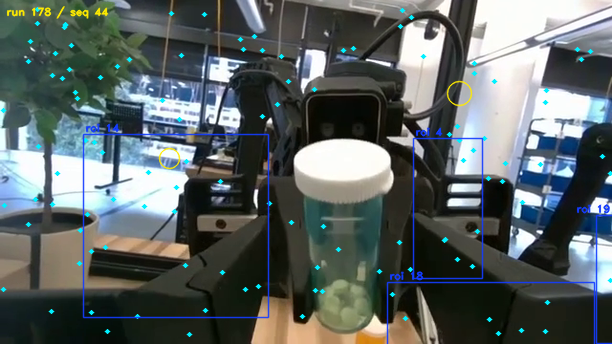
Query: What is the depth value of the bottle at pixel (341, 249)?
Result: approximately 0.09 meters
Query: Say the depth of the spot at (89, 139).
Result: approximately 3.84 meters
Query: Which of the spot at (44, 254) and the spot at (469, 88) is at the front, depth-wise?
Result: the spot at (44, 254)
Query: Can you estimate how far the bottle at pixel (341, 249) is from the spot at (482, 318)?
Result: approximately 0.04 meters
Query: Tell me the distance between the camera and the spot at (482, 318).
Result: approximately 0.07 meters
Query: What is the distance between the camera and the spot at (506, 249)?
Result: approximately 0.17 meters
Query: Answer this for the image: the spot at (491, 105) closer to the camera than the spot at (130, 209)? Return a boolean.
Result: false
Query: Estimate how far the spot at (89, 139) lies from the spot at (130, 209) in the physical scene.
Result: approximately 1.43 meters
